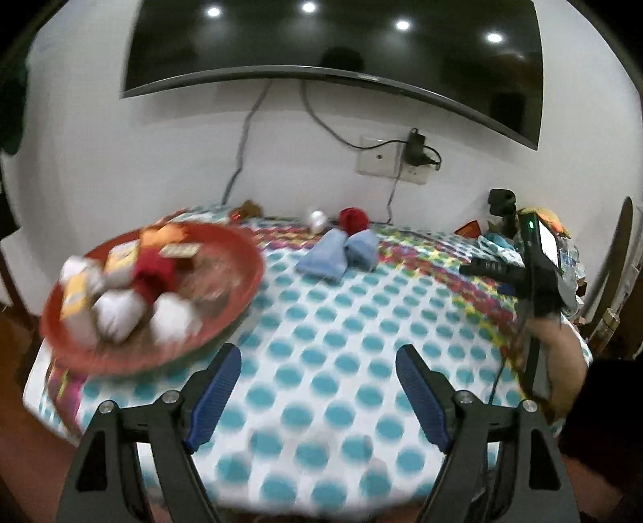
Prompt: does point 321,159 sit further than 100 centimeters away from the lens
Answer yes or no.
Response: no

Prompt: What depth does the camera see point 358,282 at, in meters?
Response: 0.358 meters

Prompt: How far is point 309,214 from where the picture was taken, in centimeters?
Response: 48.4 centimeters

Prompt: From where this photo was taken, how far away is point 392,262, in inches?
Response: 16.5 inches

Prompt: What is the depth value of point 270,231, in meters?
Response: 0.477 meters

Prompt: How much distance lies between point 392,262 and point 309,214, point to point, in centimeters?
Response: 18.8 centimeters

